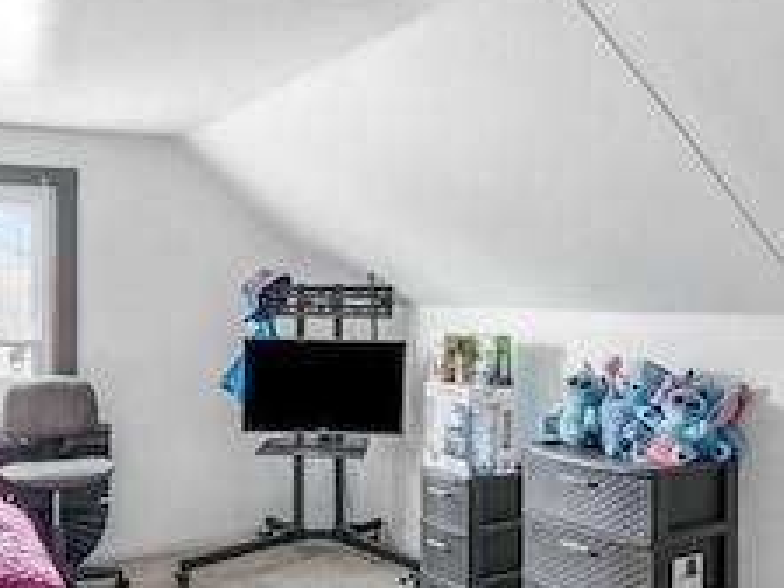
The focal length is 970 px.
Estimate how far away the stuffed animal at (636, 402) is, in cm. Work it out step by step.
Endpoints: (646, 358), (619, 458)
True span ≈ 34.8 cm
Span in pixels = √((646 − 619)² + (458 − 358)²) = 104 px
Distance from the camera = focal length × true span ÷ span in pixels = 970 × 34.8 ÷ 104 = 324.6 cm
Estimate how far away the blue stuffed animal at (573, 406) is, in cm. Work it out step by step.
Endpoints: (585, 360), (585, 449)
True span ≈ 31.0 cm
Span in pixels = 449 − 360 = 89 px
Distance from the camera = focal length × true span ÷ span in pixels = 970 × 31.0 ÷ 89 = 337.9 cm
